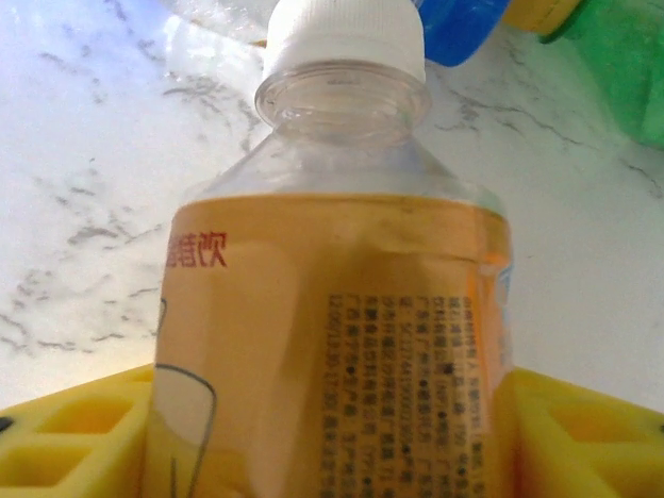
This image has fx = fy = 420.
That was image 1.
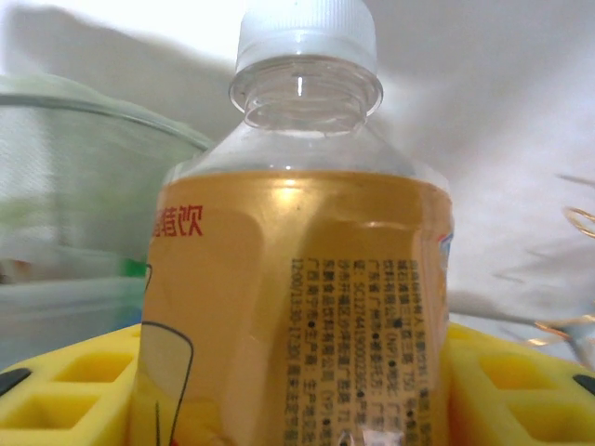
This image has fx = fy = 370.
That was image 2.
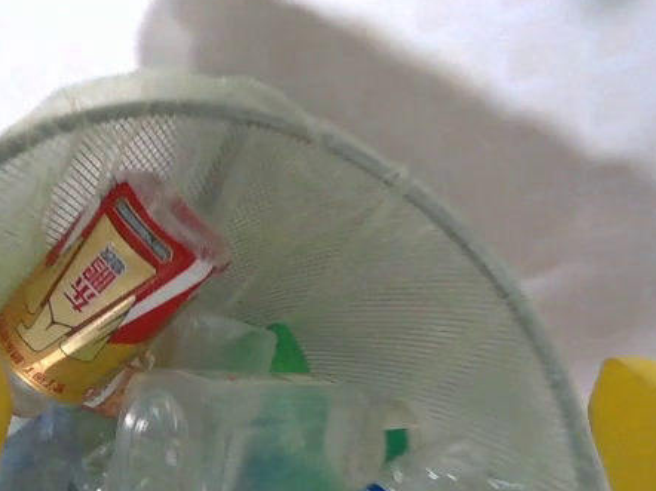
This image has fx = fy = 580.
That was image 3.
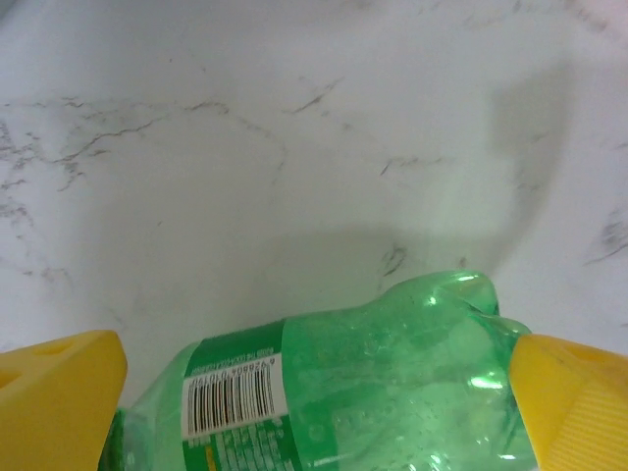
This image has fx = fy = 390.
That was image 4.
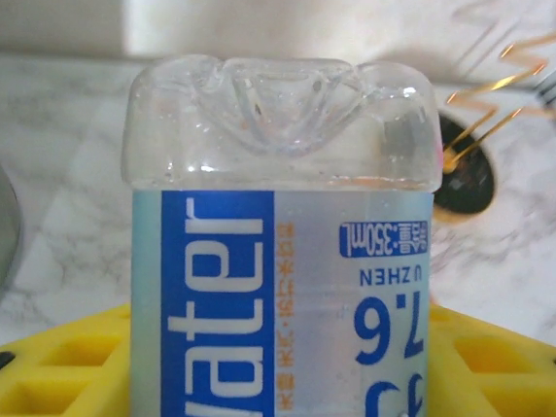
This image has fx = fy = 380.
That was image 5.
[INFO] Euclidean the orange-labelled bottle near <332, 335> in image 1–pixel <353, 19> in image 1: 5.8 cm
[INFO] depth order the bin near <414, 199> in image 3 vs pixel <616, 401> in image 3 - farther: the bin near <414, 199> in image 3
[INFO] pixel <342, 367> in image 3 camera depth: 36.2 cm
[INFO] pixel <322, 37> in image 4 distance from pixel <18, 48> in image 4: 12.8 cm
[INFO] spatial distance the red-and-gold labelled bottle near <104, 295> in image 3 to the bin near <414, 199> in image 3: 15.9 cm
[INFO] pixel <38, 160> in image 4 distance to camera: 16.2 cm
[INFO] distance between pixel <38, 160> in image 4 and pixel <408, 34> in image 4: 16.2 cm
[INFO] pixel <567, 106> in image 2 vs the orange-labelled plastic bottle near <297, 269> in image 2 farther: pixel <567, 106> in image 2
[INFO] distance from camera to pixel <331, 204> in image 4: 15.4 cm
